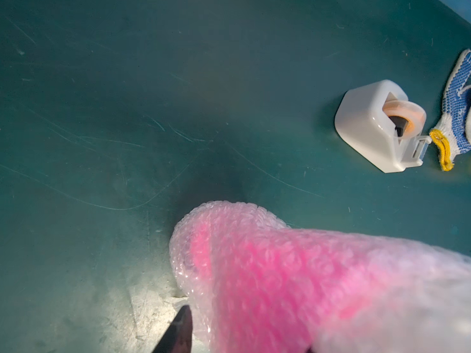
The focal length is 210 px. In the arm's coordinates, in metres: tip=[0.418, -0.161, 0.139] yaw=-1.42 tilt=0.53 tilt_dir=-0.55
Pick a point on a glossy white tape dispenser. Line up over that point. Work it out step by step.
Glossy white tape dispenser: pixel (373, 127)
Where the gripper would land: (192, 221)
Gap right in the image ≈ 0.178 m
Gap up in the image ≈ 0.085 m
Image right, in the arm's axes = (cos(yaw), sin(yaw)) = (cos(-1.42), sin(-1.42)) = (0.150, -0.989)
Image up, in the arm's axes = (-sin(yaw), cos(yaw)) = (0.989, 0.150)
Move = gap right × image right + gap up × image up = 0.178 × (0.150, -0.989) + 0.085 × (0.989, 0.150) = (0.111, -0.163) m
Goal = tip + move = (0.418, -0.161) + (0.111, -0.163) = (0.529, -0.324) m
Distance to move = √(0.111² + (-0.163)²) = 0.197 m
Lined up before the move (within 0.02 m)? 0.197 ≥ 0.02, so no
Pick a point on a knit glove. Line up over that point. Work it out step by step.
Knit glove: pixel (463, 111)
Where the gripper would land: (192, 221)
Gap right in the image ≈ 0.415 m
Gap up in the image ≈ 0.123 m
Image right, in the arm's axes = (cos(yaw), sin(yaw)) = (cos(-1.42), sin(-1.42)) = (0.150, -0.989)
Image up, in the arm's axes = (-sin(yaw), cos(yaw)) = (0.989, 0.150)
Move = gap right × image right + gap up × image up = 0.415 × (0.150, -0.989) + 0.123 × (0.989, 0.150) = (0.184, -0.392) m
Goal = tip + move = (0.418, -0.161) + (0.184, -0.392) = (0.602, -0.553) m
Distance to move = √(0.184² + (-0.392)²) = 0.433 m
Lined up before the move (within 0.02 m)? 0.433 ≥ 0.02, so no
